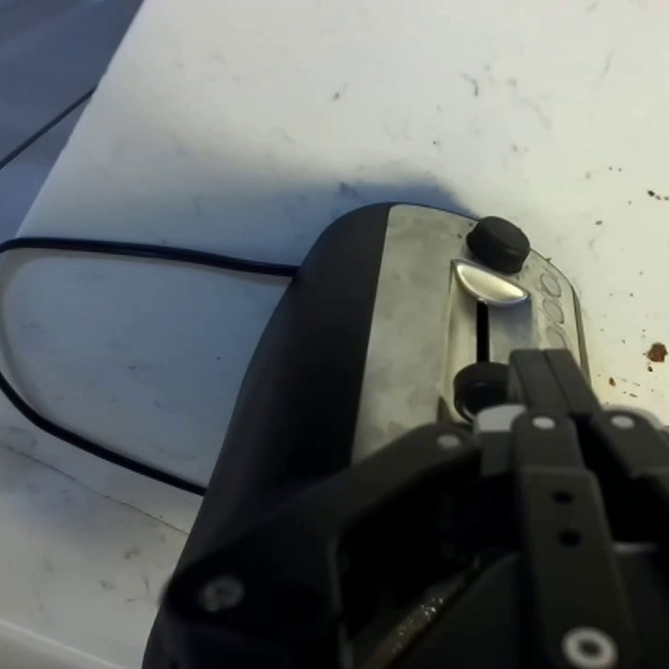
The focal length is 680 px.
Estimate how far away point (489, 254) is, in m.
0.30
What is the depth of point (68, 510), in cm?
49.1
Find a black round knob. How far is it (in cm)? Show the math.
Position in the image: (497, 242)
Edge pixels: (473, 228), (524, 260)
Apparent size = sqrt((524 - 473)^2 + (260 - 228)^2) = 60 px
Real size ≈ 2.7 cm
Depth = focal length * real size / apparent size = 680 * 2.7 / 60 = 30.6 cm
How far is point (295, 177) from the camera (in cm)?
34.1
